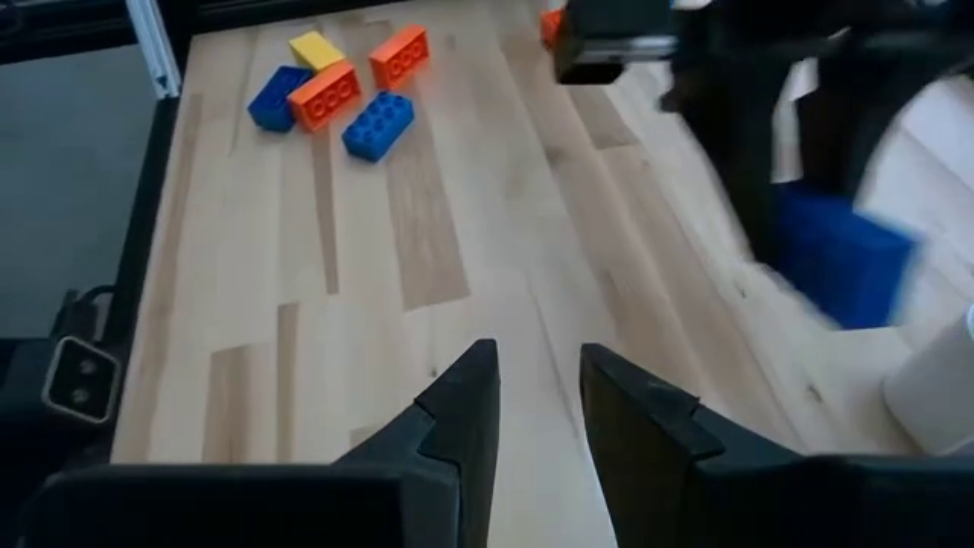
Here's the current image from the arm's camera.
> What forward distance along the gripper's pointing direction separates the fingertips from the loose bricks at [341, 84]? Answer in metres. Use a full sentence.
Counting only the direction the gripper points, the loose bricks at [341, 84] are ahead of the jaw tips by 0.383 m.
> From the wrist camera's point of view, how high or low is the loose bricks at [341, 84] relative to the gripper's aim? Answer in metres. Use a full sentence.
In the gripper's frame, the loose bricks at [341, 84] sits relative to its pointing line, up or down, at 0.062 m up.
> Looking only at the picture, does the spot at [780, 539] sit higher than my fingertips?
No.
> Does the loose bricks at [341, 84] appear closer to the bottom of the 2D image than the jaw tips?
No.
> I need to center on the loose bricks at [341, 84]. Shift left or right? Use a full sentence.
To reach the loose bricks at [341, 84], the hand has to go left.
